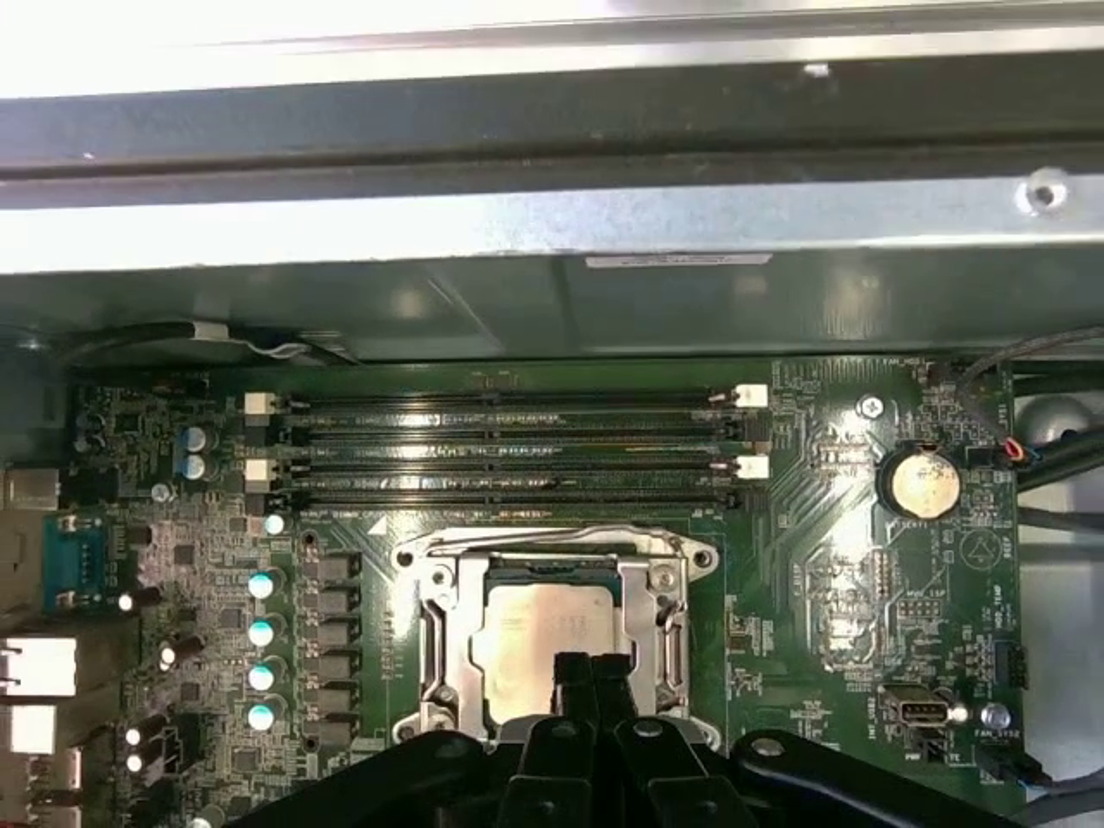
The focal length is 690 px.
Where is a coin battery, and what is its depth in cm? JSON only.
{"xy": [915, 482], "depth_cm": 20.5}
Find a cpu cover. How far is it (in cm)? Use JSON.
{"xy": [671, 589], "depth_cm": 20.8}
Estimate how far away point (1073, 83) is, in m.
0.07
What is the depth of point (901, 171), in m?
0.07
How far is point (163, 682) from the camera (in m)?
0.22
